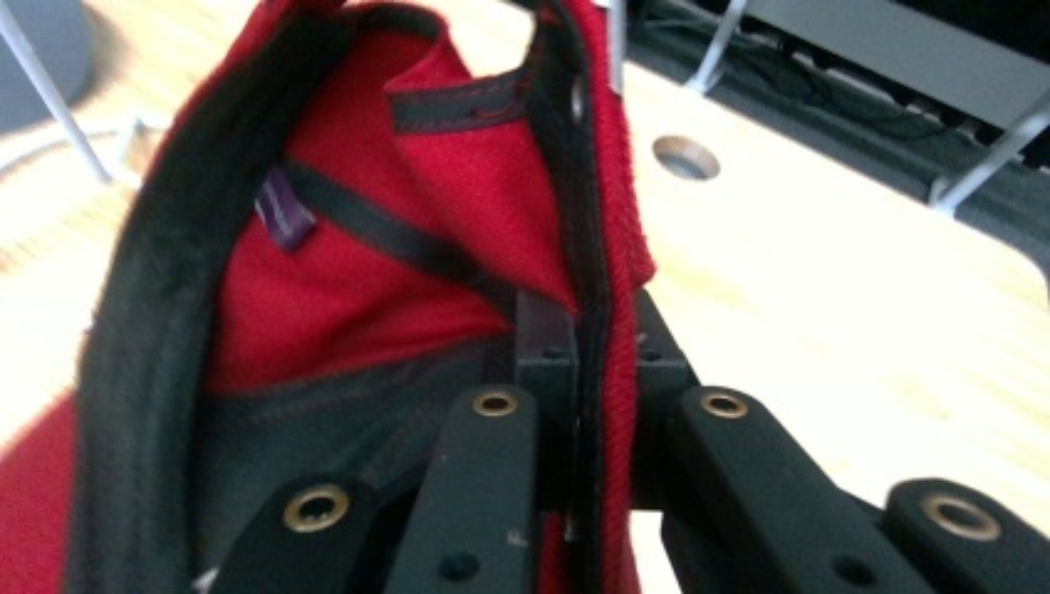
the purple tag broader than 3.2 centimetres nope
